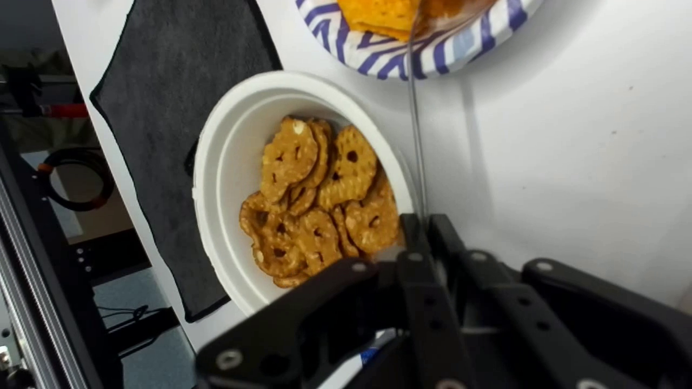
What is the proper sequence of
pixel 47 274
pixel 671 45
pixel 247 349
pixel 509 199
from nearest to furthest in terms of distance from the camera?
pixel 247 349
pixel 671 45
pixel 509 199
pixel 47 274

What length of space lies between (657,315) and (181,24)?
1.237ft

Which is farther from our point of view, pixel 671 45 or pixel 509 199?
pixel 509 199

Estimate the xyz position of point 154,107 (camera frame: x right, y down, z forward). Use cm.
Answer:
(-20.0, -9.1, 40.9)

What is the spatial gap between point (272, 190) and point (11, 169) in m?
0.443

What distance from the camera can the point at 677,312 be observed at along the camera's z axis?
0.101 meters

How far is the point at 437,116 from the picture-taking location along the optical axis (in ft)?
0.692

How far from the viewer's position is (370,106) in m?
0.238

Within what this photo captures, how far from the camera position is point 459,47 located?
0.522 feet

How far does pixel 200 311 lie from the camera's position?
43.7 cm

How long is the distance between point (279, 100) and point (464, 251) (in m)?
0.142

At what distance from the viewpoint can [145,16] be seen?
0.384m

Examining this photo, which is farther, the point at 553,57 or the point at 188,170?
the point at 188,170

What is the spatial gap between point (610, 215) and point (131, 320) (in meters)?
1.412

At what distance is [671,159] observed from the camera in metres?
0.152

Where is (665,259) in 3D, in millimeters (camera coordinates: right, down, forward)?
(127, 25, 160)

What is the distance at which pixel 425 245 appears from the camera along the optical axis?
0.139m

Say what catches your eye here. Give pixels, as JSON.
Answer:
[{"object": "silver spatula", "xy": [416, 129]}]
